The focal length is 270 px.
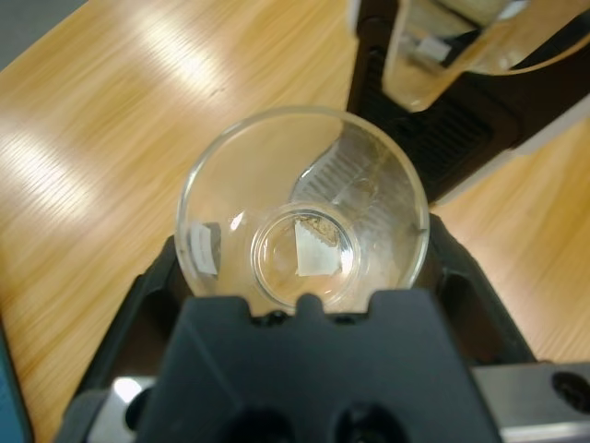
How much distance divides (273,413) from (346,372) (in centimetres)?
1.3

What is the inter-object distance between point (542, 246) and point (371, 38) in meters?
0.21

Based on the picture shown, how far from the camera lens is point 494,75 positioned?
0.10m

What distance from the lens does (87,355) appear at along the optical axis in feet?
0.67

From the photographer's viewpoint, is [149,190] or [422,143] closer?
[422,143]

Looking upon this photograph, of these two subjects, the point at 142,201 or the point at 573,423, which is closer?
the point at 573,423

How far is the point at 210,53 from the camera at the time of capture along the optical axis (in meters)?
0.26

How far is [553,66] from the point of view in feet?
0.26

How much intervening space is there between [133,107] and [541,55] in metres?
0.29

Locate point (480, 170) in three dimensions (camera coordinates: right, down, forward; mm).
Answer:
(93, -36, 141)

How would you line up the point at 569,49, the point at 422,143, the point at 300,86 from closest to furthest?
the point at 569,49 → the point at 422,143 → the point at 300,86

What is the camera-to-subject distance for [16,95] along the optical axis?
256mm

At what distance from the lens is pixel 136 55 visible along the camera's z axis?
0.862 ft

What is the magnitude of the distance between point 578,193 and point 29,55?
1.761 ft

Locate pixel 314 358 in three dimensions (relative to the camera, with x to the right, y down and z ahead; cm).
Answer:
(0.2, 2.0, 4.7)

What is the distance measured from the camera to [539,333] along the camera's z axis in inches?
8.01

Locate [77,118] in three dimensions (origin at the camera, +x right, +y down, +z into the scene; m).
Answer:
(-0.206, -0.111, 0.249)

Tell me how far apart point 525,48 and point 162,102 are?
269mm

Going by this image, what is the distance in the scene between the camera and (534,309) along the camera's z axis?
0.21 meters

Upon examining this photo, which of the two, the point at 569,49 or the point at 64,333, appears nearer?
the point at 569,49

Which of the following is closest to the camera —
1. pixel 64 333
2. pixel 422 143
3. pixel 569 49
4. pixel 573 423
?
pixel 573 423

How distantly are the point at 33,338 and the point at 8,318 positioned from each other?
0.03m

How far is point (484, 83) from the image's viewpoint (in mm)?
100
